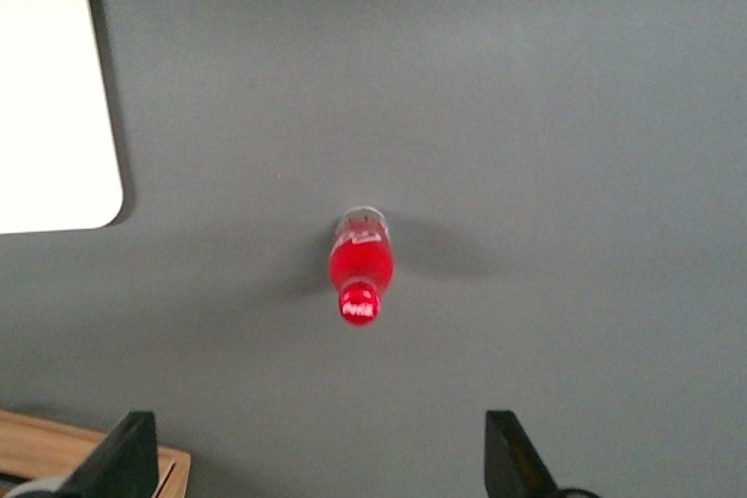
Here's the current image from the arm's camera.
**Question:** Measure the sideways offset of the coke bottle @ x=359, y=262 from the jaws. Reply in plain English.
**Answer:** The lateral offset of the coke bottle @ x=359, y=262 from the gripper fingertips is 1.5 centimeters right.

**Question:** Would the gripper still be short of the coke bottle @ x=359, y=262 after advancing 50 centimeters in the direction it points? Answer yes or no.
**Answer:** no

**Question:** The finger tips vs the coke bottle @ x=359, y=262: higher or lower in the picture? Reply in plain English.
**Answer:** In the picture, the finger tips appear lower than the coke bottle @ x=359, y=262.

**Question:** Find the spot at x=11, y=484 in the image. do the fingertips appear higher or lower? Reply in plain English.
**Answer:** The fingertips are higher in the image.

